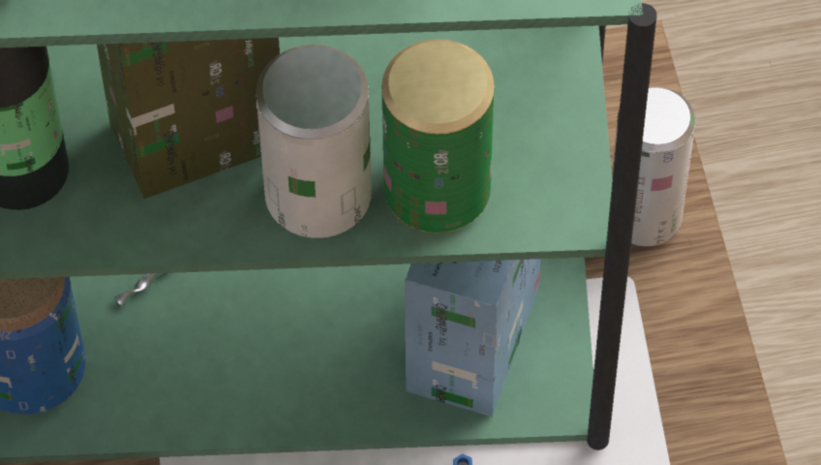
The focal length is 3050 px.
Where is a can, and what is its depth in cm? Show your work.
Pixel: (438, 135)
Edges: (382, 136), (492, 136)
Apparent size = 492 - 382 = 110 px
Real size ≈ 6.5 cm
Distance = focal length × real size / apparent size = 3050 × 6.5 / 110 = 180.2 cm
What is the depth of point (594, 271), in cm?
216.3
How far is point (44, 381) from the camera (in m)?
2.056
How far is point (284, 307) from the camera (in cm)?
213.8
